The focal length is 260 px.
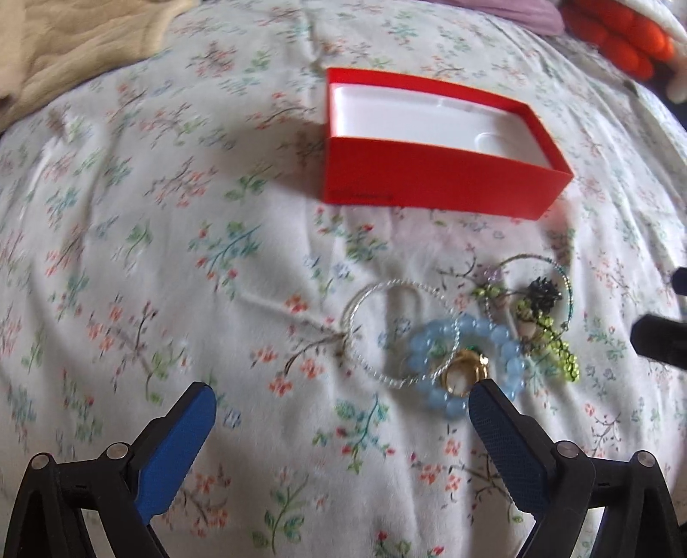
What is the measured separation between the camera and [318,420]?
145mm

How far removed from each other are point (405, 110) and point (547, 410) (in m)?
0.238

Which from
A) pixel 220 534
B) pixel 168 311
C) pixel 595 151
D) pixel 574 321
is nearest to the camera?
pixel 220 534

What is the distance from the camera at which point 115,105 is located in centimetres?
26.2

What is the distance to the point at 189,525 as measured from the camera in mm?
111

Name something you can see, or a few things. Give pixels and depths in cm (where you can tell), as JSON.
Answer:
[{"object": "silver bangle", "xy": [356, 309]}, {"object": "green stone", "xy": [462, 373], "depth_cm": 16.8}, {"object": "blue bead bracelet", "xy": [507, 356]}, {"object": "open red box", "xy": [434, 176], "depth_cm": 18.7}]

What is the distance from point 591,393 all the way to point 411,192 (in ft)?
0.637

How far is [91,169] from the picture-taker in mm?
232

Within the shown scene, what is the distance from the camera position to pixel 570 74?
0.350 meters

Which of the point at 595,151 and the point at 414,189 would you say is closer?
the point at 414,189

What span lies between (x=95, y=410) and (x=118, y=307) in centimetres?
6.7

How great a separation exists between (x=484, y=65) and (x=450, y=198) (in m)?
0.300

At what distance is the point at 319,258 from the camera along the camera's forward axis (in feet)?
0.607

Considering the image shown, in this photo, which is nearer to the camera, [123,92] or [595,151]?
[123,92]

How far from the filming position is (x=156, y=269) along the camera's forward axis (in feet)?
0.572

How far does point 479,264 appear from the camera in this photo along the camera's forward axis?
19.3cm

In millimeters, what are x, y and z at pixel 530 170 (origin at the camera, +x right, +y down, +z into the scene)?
(126, -80, 176)

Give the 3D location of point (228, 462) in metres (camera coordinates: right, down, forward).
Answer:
(-0.057, 0.086, 0.130)
